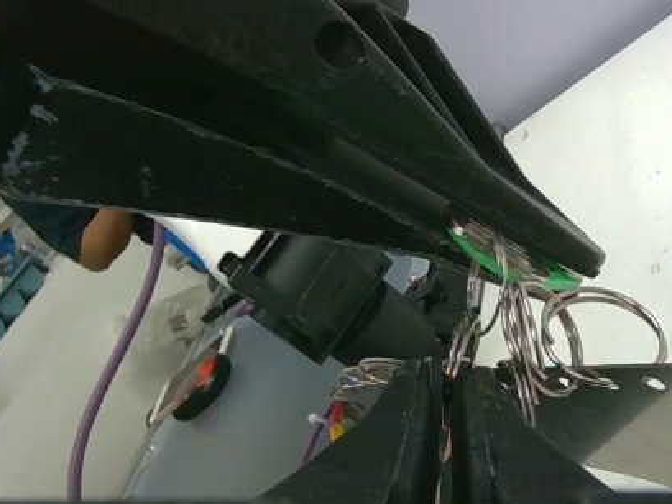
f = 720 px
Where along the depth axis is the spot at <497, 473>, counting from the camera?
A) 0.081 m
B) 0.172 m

A)

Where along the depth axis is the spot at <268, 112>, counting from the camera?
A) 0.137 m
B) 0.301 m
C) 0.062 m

A)

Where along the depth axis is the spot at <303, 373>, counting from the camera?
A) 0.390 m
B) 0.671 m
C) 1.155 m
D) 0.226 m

B)

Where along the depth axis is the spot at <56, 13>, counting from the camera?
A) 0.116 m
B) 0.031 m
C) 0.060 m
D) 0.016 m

A)

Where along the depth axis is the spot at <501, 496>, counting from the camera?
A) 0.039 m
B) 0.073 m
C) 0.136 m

B)

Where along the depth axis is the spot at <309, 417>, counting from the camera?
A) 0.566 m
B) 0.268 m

A)

